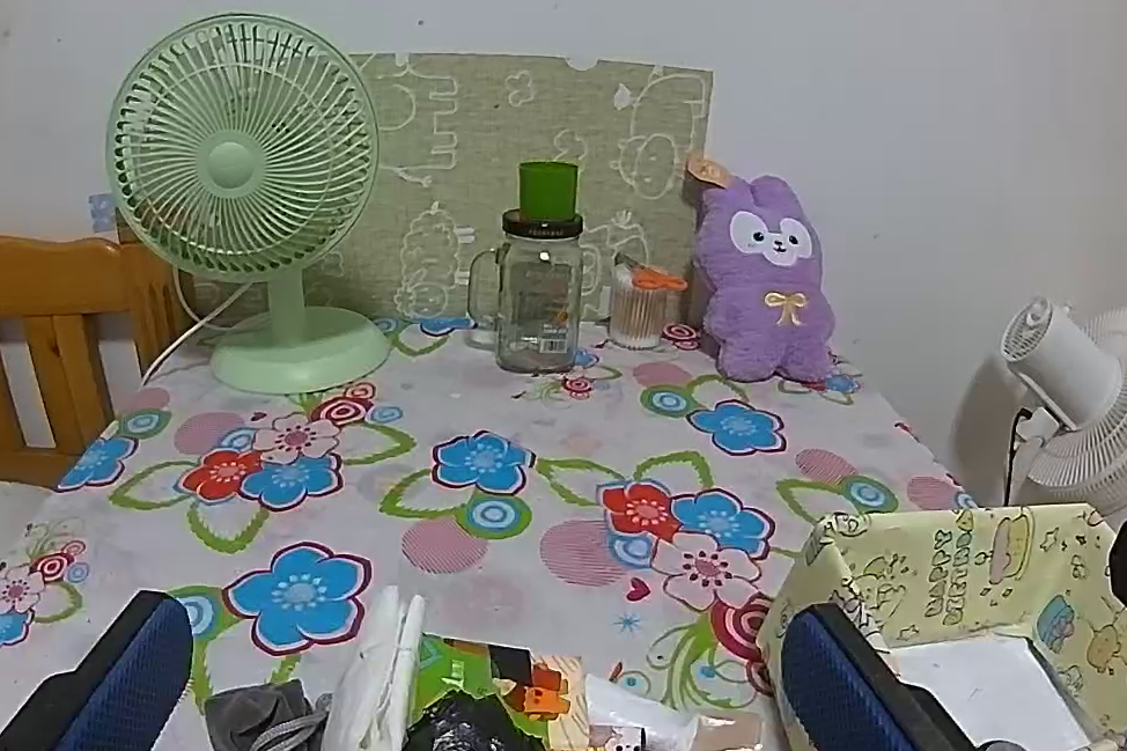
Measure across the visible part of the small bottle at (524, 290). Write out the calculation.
Actual size ≈ 18.6 cm
Edge pixels: (522, 372), (529, 162)
Size in the image = √((529 − 522)² + (372 − 162)²) = 210 px
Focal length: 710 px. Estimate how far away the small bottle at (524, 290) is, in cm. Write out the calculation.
Depth = focal length × actual size ÷ size in the image = 710 × 18.6 ÷ 210 = 62.9 cm
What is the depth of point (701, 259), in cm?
67.7
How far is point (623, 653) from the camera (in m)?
0.350
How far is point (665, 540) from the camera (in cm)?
43.1
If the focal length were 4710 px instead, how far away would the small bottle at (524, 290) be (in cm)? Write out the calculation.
Depth = focal length × actual size ÷ size in the image = 4710 × 18.6 ÷ 210 = 417.2 cm
